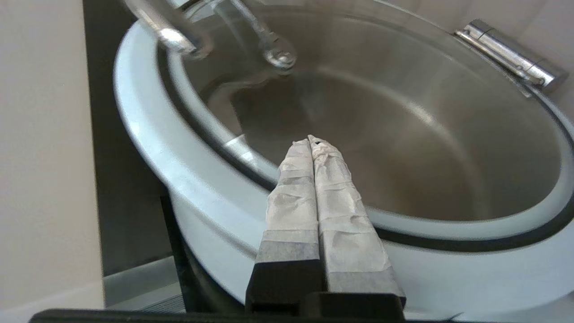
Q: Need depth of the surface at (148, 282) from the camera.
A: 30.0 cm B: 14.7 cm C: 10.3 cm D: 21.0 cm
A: D
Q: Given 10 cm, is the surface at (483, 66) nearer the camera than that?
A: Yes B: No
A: B
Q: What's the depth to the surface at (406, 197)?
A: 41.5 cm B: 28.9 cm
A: B
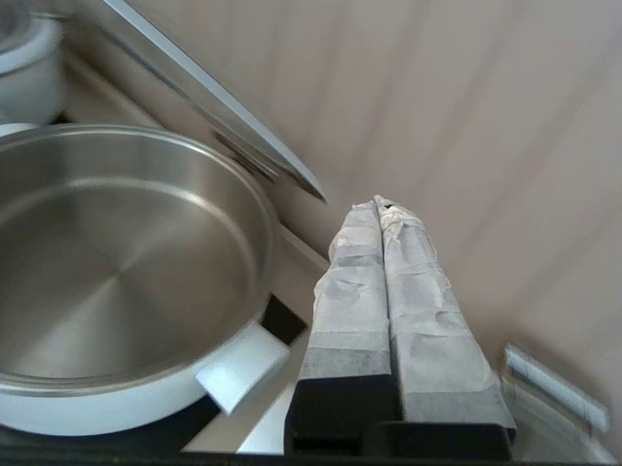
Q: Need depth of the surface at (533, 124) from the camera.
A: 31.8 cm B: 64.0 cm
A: A
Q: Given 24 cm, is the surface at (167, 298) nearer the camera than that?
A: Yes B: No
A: B
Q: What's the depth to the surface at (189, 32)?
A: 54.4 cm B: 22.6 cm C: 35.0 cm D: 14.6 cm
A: A
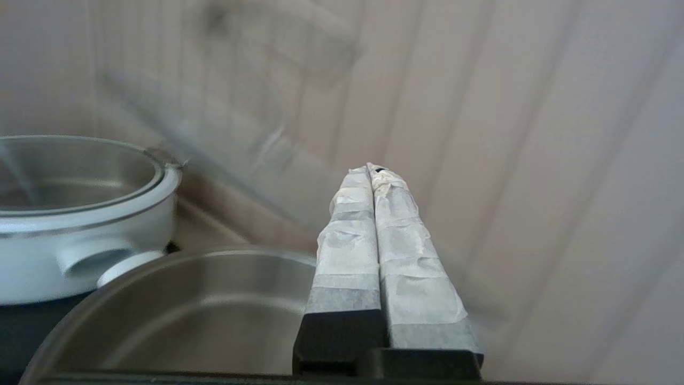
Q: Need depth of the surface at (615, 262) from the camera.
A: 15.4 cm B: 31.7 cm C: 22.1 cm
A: B
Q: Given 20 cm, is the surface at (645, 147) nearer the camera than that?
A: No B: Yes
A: A
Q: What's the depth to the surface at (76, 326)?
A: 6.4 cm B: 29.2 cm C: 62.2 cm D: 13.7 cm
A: B
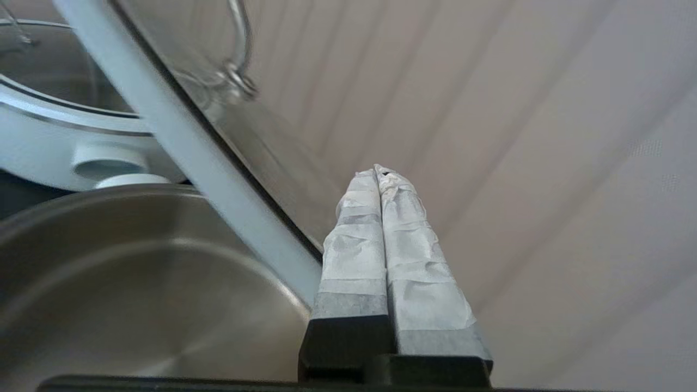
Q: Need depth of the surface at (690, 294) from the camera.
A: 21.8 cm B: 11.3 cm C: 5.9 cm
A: A
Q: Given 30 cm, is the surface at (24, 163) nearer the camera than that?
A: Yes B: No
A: B
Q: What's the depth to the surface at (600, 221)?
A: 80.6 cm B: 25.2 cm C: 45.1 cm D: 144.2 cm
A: B
